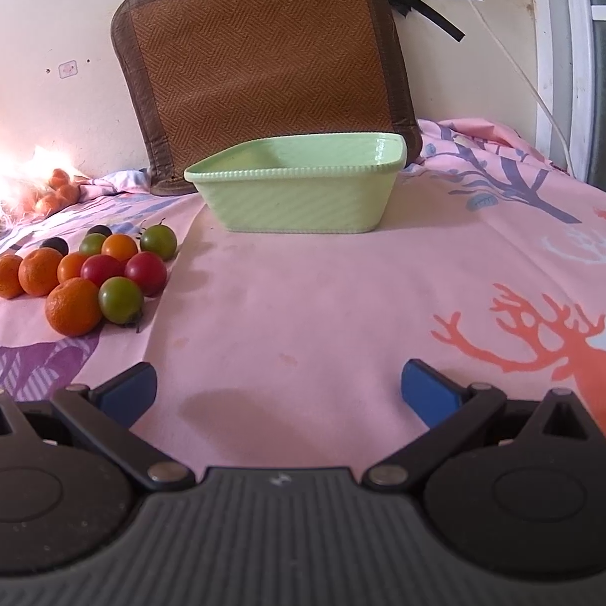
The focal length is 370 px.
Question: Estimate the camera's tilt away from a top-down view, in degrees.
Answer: 54

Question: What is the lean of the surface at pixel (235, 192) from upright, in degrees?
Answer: 16

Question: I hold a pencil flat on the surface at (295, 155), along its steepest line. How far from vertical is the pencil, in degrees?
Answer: 17

